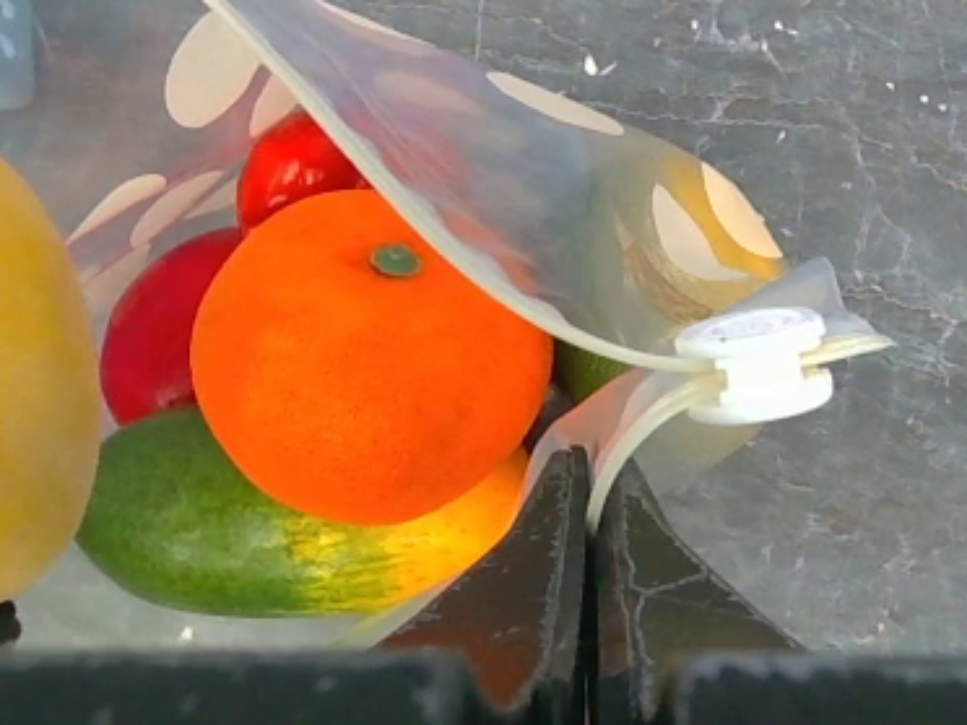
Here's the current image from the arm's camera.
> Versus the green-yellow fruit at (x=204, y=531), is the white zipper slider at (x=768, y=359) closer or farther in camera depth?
closer
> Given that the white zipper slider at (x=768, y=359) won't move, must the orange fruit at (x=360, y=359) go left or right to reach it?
right
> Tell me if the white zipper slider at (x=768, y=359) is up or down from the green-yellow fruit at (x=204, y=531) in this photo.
up
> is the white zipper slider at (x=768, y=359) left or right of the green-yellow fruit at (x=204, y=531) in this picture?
right
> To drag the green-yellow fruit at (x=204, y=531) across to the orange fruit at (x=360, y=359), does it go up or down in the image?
up
